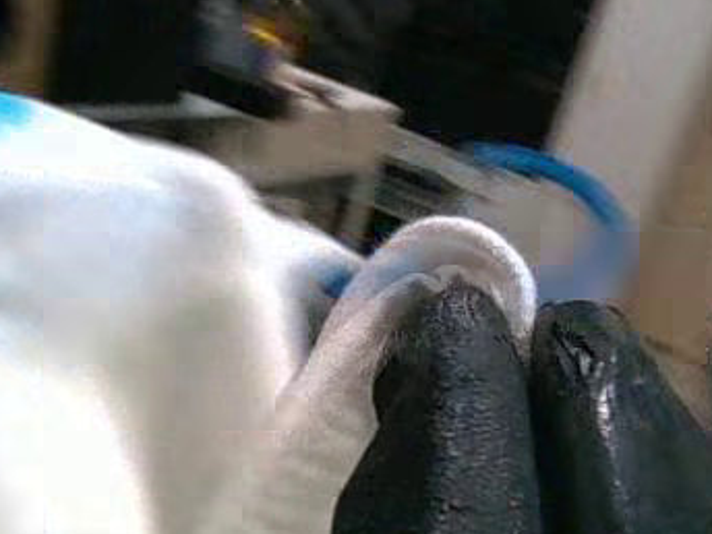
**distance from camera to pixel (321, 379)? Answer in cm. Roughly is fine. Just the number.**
10

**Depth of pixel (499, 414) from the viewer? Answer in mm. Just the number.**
68

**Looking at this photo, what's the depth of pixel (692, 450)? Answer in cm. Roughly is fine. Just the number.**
7

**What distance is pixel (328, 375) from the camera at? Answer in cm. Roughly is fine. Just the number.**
10

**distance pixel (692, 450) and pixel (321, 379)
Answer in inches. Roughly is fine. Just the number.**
2

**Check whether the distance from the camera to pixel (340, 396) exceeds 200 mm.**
no

